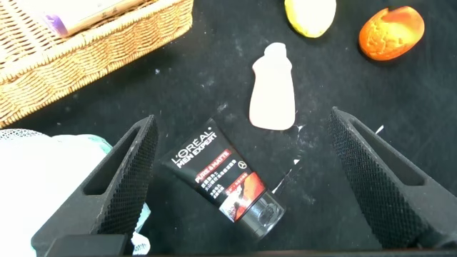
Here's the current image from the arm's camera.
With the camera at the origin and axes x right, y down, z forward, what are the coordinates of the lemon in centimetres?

11.7, -15.6, 31.1

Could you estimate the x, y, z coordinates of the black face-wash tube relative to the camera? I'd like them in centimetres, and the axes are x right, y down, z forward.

-1.7, 3.6, 23.6

